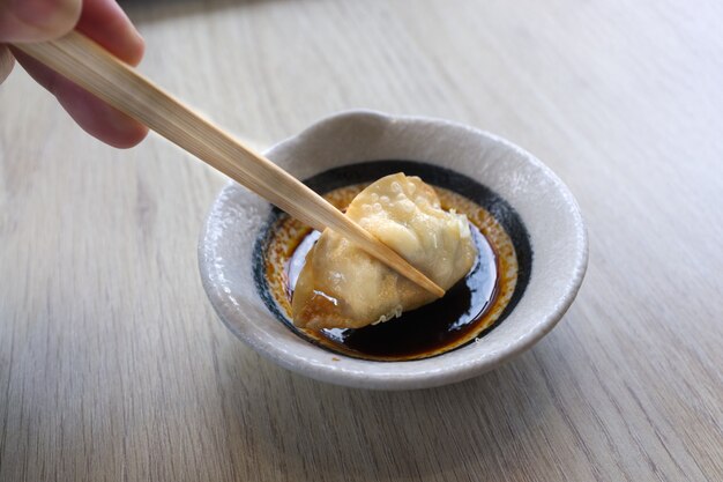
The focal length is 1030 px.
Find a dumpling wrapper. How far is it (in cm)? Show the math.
Position in the image: (370, 280)
Edge pixels: (293, 319), (453, 213)
Apparent span = sqrt((453 - 293)^2 + (319 - 213)^2) = 192 px
True span: about 5.1 cm
Distance from the camera = focal length * true span / apparent span = 1030 * 5.1 / 192 = 27.4 cm
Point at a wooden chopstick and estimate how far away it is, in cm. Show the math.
Position in the image: (205, 142)
Edge pixels: (14, 45), (444, 291)
Apparent span = sqrt((444 - 14)^2 + (291 - 45)^2) = 495 px
True span: about 11.4 cm
Distance from the camera = focal length * true span / apparent span = 1030 * 11.4 / 495 = 23.7 cm
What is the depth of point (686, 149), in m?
0.341
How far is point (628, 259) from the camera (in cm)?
30.3
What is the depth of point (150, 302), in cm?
30.0
